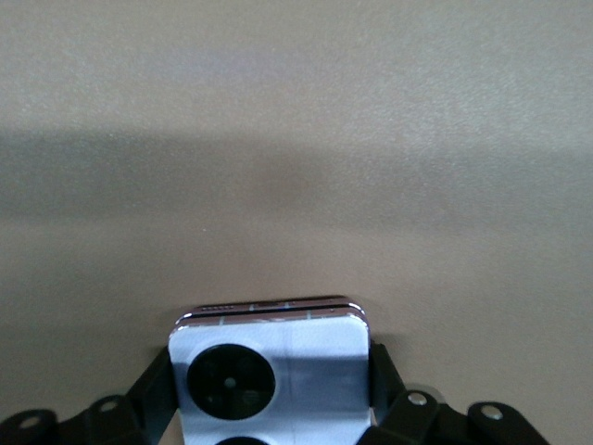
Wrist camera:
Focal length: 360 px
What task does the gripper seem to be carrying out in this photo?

Gripping a folded phone

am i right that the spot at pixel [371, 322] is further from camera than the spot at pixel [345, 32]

Yes

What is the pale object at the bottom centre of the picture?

It is a pale lavender phone that looks folded, with round black camera lenses.

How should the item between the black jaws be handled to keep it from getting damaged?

Hold it gently but firmly by its sides, and avoid pressing on or scratching the glass.

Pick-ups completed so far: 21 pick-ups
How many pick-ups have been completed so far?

21 pick-ups have been completed so far.

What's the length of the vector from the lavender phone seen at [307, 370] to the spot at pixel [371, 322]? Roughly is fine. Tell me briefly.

roughly 3cm

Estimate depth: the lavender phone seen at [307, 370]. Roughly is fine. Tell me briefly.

Close to 13cm.

